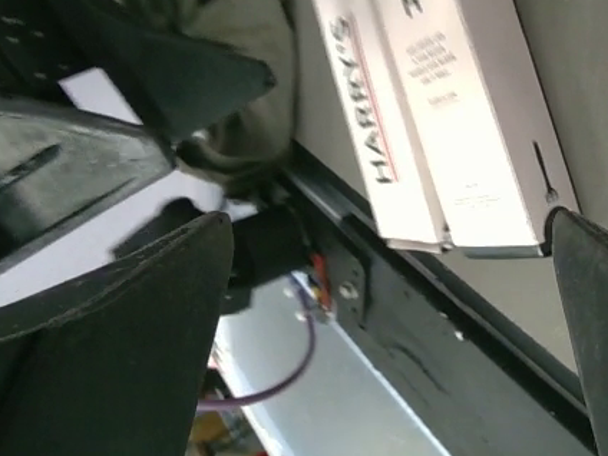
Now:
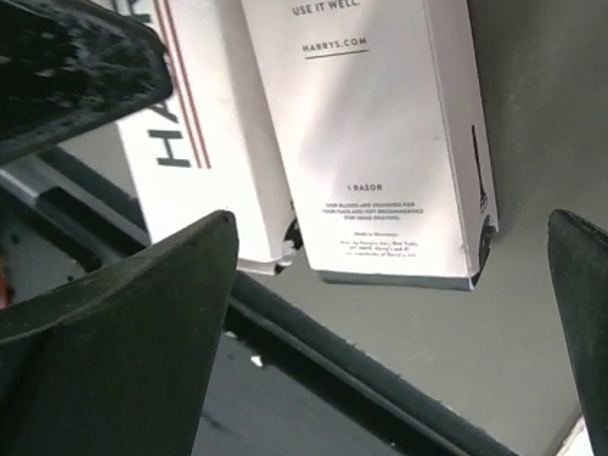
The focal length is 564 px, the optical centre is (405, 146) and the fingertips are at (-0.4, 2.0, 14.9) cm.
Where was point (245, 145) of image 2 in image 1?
[416, 166]
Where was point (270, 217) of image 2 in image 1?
[433, 212]
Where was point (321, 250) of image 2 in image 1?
[458, 233]
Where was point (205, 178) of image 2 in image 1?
[399, 189]
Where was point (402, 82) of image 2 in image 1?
[477, 117]
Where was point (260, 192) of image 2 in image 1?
[426, 195]
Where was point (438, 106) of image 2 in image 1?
[497, 131]
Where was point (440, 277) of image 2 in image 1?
[521, 246]
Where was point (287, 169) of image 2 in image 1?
[433, 179]
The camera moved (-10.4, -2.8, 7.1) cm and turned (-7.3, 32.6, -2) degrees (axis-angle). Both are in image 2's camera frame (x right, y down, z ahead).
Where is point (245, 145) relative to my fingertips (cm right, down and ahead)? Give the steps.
In image 1: (416, 166)
Lens distortion: small
Corrected for the turn = (416, 166) rotated by (7.3, -32.6, 2) degrees = (59, 83)
Disparity in x = 59 - 245 = -186 px
Pixels from centre = 59 - 405 = -346 px
Depth = (focal length * move right - pixels from centre * move ahead) / disparity = (564 * (-10.4) - (-346) * 7.1) / (-186) = (-5865.6 - (-2456.6)) / (-186) = -3409 / (-186) = 18.3 cm
Right of the camera = (x - centre x) * depth / focal length = (245 - 405) * 18.3 / 564 = -5.2 cm
Down from the camera = (y - centre y) * depth / focal length = (145 - 146) * 18.3 / 564 = 0.0 cm
Offset = (right, down, depth) - fingertips = (-5.2, 0.0, 18.3) - (-0.4, 2.0, 14.9) = (-4.8, -2.0, 3.4) cm
Would closing now pinch that exact spot? no
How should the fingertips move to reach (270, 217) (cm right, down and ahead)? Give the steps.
In image 1: (433, 212)
Lens distortion: small
Corrected for the turn = (433, 212) rotated by (7.3, -32.6, 2) degrees = (82, 137)
Disparity in x = 82 - 270 = -188 px
Pixels from centre = 82 - 405 = -323 px
Depth = (focal length * move right - pixels from centre * move ahead) / disparity = (564 * (-10.4) - (-323) * 7.1) / (-188) = (-5865.6 - (-2293.3)) / (-188) = -3572.3 / (-188) = 19.0 cm
Right of the camera = (x - centre x) * depth / focal length = (270 - 405) * 19.0 / 564 = -4.5 cm
Down from the camera = (y - centre y) * depth / focal length = (217 - 146) * 19.0 / 564 = 2.4 cm
Offset = (right, down, depth) - fingertips = (-4.5, 2.4, 19.0) - (-0.4, 2.0, 14.9) = (-4.1, 0.4, 4.1) cm
Would closing now pinch that exact spot? no
